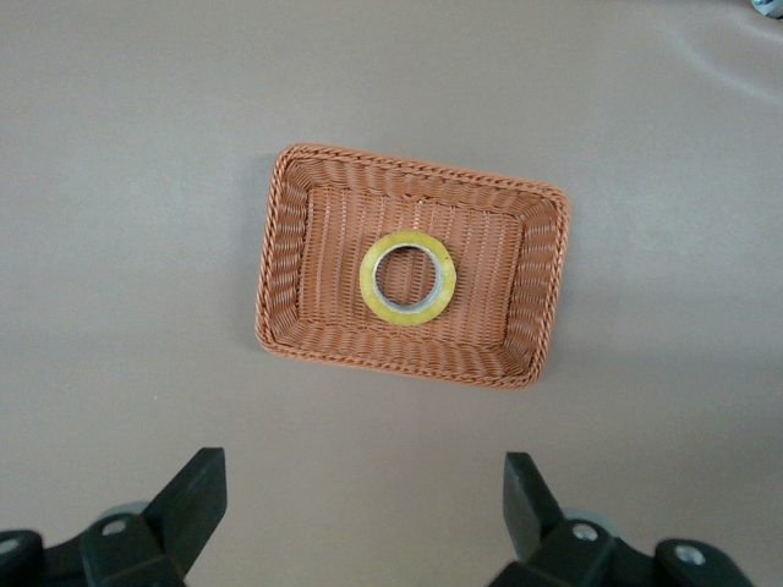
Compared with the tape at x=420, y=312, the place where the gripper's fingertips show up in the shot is lower.
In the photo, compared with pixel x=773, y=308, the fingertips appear lower.
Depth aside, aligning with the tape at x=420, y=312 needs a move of 3.9 centimetres right and 1.1 centimetres up.
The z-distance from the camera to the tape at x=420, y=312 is 56.4 centimetres.
